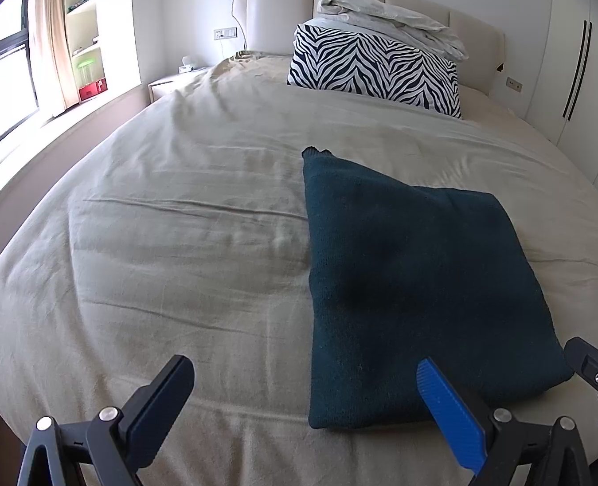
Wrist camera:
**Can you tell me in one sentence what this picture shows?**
A folded dark teal piece of fabric lies on a large bed with a beige cover, with gripper fingers visible at the bottom of the view.

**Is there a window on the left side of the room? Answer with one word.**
Yes

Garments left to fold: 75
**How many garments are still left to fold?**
There are 75 garments left to fold.

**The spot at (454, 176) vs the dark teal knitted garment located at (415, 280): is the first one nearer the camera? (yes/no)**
no

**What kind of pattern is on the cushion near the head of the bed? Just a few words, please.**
Black and white zebra stripes

